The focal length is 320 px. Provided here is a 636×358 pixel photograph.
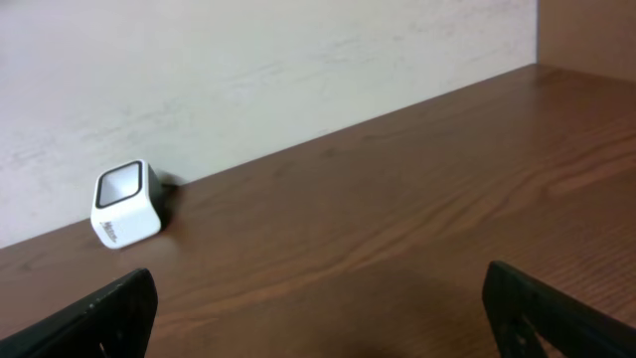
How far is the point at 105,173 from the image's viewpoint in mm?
516

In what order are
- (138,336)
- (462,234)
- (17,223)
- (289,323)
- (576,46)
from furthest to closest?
(17,223) > (576,46) > (462,234) > (289,323) > (138,336)

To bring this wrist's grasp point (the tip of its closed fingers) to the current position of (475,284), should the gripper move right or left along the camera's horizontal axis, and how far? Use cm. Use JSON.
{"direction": "right", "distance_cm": 13.3}

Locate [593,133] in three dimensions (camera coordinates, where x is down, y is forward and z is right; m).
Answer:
(-0.053, 0.384, 0.335)

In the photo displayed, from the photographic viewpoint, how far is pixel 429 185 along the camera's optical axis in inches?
15.47

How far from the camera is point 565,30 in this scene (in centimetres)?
52.8

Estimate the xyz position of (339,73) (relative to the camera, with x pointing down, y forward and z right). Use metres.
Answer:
(-0.182, 0.560, 0.042)

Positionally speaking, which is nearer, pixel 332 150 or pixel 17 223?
pixel 332 150

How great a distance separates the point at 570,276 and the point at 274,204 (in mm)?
333

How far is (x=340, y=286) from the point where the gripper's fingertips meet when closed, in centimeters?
22.3

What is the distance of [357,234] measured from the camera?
359mm

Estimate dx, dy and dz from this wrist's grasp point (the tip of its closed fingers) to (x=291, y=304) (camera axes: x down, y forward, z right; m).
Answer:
(0.085, 0.209, -0.022)

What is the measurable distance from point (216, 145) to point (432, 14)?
17.25 inches

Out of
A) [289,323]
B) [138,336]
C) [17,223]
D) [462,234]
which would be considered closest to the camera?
[138,336]

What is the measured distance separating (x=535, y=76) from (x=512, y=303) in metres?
0.62

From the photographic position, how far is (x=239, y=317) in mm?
309

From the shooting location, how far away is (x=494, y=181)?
36.4 cm

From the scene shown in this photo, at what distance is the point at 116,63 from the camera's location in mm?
498

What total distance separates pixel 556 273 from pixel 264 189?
1.220ft

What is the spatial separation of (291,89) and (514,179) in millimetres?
366

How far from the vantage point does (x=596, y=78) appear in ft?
1.63

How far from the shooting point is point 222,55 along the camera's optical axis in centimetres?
51.7

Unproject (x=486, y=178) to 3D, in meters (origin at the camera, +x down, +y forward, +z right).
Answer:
(0.001, 0.373, 0.199)

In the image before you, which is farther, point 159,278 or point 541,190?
point 159,278

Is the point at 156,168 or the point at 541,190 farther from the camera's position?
the point at 156,168

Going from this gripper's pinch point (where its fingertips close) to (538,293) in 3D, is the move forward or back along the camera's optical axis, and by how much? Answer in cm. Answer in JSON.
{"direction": "back", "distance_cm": 2.2}

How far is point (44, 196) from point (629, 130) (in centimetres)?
88.0
